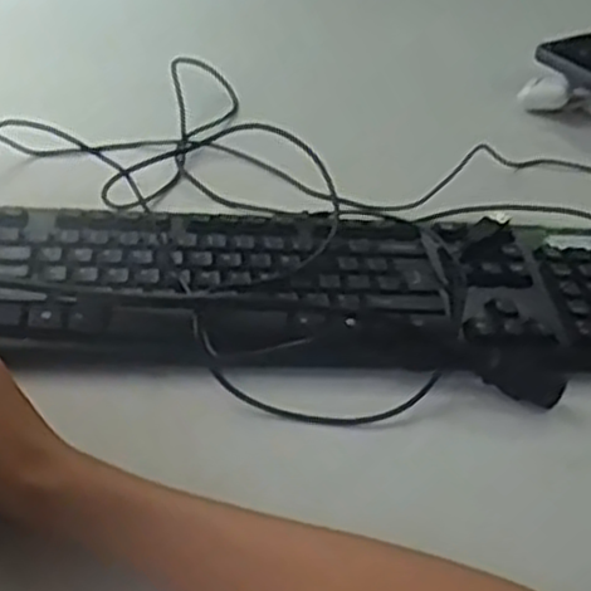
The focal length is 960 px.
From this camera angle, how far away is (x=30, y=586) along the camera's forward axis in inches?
16.66

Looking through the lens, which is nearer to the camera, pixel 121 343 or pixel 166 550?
pixel 166 550

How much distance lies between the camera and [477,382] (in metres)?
0.57

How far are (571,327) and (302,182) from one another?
9.09 inches

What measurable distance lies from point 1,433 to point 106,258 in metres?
0.20

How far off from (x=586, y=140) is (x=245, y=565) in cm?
59.2

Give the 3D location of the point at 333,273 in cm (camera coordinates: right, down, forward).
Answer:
(2.4, -1.3, 61.6)

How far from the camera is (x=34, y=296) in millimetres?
567

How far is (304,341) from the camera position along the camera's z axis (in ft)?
1.83

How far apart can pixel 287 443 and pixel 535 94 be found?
0.50 meters

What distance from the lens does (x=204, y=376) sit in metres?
0.55

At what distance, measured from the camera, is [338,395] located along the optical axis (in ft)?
1.83

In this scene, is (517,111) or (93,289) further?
(517,111)

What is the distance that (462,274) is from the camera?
63.2 centimetres

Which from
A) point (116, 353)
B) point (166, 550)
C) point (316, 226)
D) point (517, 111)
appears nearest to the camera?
point (166, 550)

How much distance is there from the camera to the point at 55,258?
59.4 centimetres

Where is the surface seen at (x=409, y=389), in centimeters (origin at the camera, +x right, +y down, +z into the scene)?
(6.5, 5.4, 55.4)

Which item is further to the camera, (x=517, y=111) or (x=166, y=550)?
(x=517, y=111)

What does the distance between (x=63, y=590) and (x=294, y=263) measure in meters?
0.27

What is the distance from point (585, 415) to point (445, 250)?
142 millimetres

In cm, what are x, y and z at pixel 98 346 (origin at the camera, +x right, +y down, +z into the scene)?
(-11.3, 2.9, 54.6)

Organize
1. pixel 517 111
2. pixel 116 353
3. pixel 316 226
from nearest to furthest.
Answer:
1. pixel 116 353
2. pixel 316 226
3. pixel 517 111

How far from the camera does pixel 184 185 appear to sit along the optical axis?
28.57 inches
